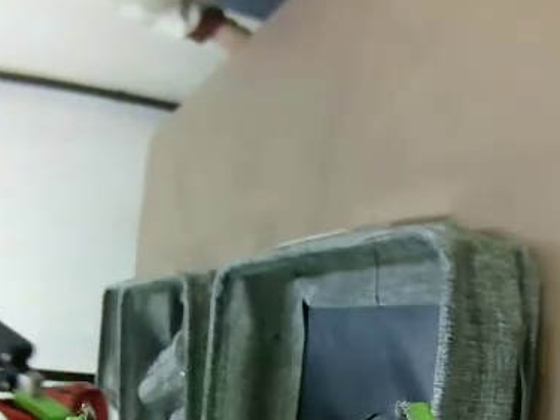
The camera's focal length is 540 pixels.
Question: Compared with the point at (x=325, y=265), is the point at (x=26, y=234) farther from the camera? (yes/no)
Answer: Yes

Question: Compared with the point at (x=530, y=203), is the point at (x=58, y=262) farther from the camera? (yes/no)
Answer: Yes

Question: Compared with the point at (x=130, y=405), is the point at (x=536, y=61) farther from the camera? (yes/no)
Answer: No

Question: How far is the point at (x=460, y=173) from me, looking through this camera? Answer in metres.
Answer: ~0.355 metres

